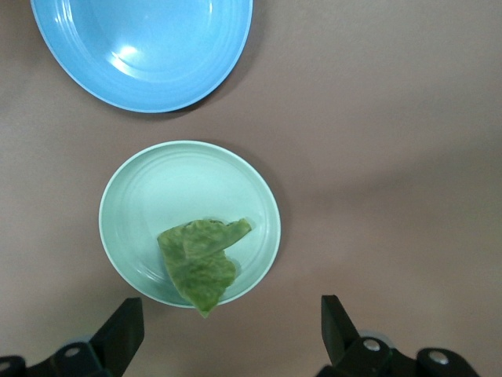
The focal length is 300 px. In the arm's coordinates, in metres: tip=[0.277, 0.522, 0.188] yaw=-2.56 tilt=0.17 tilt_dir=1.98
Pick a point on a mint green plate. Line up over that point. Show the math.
Mint green plate: pixel (173, 184)
Spot straight below the gripper: (245, 198)
Offset right in the image ~ -0.080 m
Offset up in the image ~ 0.017 m
Image right, in the arm's axes = (cos(yaw), sin(yaw)) = (cos(-2.56), sin(-2.56)) = (-0.836, -0.549)
Image up, in the arm's axes = (-sin(yaw), cos(yaw)) = (0.549, -0.836)
Move = offset right * image right + offset up * image up = -0.080 * (-0.836, -0.549) + 0.017 * (0.549, -0.836) = (0.076, 0.030) m
Goal = tip + move = (0.277, 0.522) + (0.076, 0.030) = (0.353, 0.552) m
Length of the move = sqrt(0.076**2 + 0.030**2) = 0.082 m
Lined up before moving (within 0.02 m)? 0.082 >= 0.02, so no
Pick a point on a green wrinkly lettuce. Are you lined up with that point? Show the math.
Green wrinkly lettuce: pixel (201, 271)
Spot straight below the gripper: (245, 198)
Offset right in the image ~ -0.051 m
Offset up in the image ~ -0.080 m
Image right, in the arm's axes = (cos(yaw), sin(yaw)) = (cos(-2.56), sin(-2.56)) = (-0.836, -0.549)
Image up, in the arm's axes = (-sin(yaw), cos(yaw)) = (0.549, -0.836)
Move = offset right * image right + offset up * image up = -0.051 * (-0.836, -0.549) + (-0.080) * (0.549, -0.836) = (-0.001, 0.095) m
Goal = tip + move = (0.277, 0.522) + (-0.001, 0.095) = (0.276, 0.617) m
Length of the move = sqrt((-0.001)**2 + 0.095**2) = 0.095 m
Lined up (within 0.02 m)? 0.095 >= 0.02, so no
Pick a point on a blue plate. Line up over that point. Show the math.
Blue plate: pixel (145, 55)
Spot straight below the gripper: (245, 198)
Offset right in the image ~ -0.096 m
Offset up in the image ~ 0.149 m
Image right, in the arm's axes = (cos(yaw), sin(yaw)) = (cos(-2.56), sin(-2.56)) = (-0.836, -0.549)
Image up, in the arm's axes = (-sin(yaw), cos(yaw)) = (0.549, -0.836)
Move = offset right * image right + offset up * image up = -0.096 * (-0.836, -0.549) + 0.149 * (0.549, -0.836) = (0.162, -0.072) m
Goal = tip + move = (0.277, 0.522) + (0.162, -0.072) = (0.439, 0.450) m
Length of the move = sqrt(0.162**2 + (-0.072)**2) = 0.177 m
Lined up before moving (within 0.02 m)? 0.177 >= 0.02, so no
